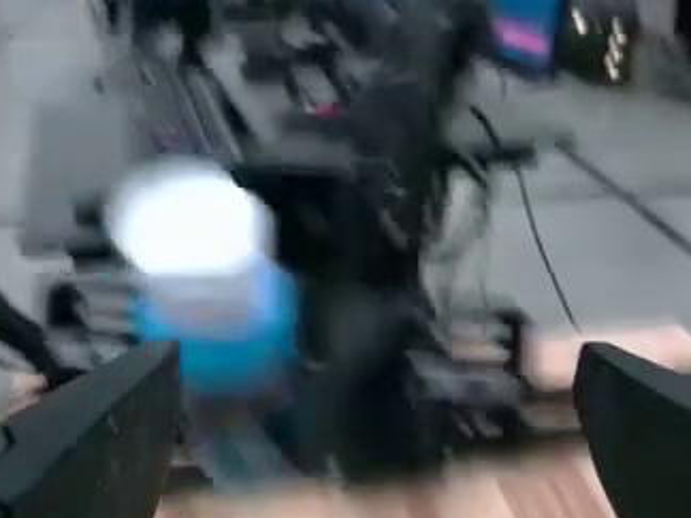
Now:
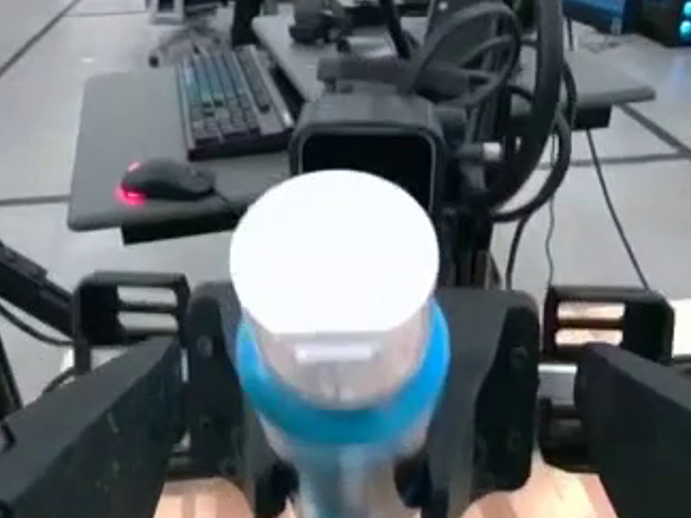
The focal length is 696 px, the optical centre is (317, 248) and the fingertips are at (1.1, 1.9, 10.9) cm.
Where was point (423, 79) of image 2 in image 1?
[363, 135]
